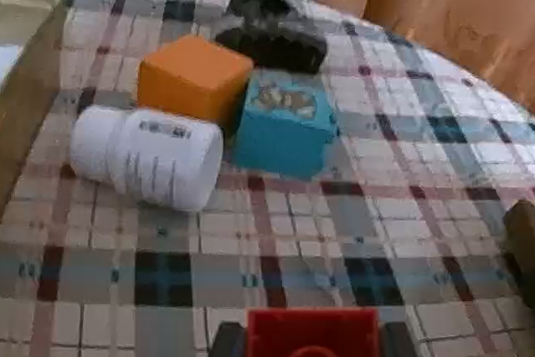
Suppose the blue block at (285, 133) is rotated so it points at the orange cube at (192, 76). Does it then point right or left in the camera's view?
Left
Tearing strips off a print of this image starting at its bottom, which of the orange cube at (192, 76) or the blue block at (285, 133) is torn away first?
The blue block
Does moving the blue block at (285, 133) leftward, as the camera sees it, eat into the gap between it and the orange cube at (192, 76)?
Yes
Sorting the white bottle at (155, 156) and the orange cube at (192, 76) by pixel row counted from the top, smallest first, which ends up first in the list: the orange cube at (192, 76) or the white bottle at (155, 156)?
The orange cube
